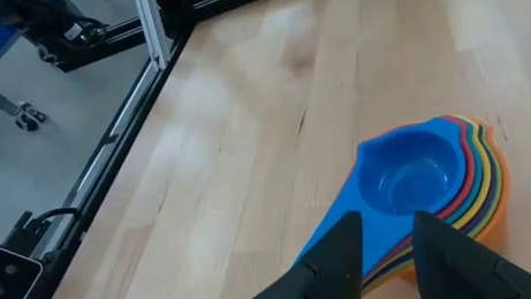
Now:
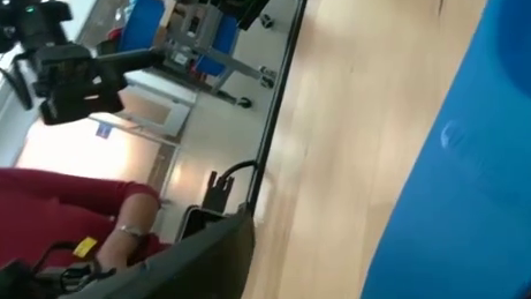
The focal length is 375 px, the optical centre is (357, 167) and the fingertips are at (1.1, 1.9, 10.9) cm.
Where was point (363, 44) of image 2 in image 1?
[230, 135]
